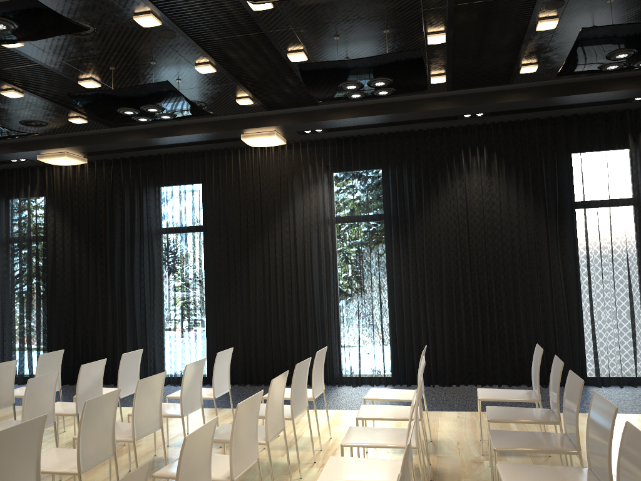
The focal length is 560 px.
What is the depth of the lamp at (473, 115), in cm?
715.1
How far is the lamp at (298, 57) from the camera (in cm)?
531.0
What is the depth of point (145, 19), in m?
4.423
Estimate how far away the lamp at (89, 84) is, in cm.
580.0
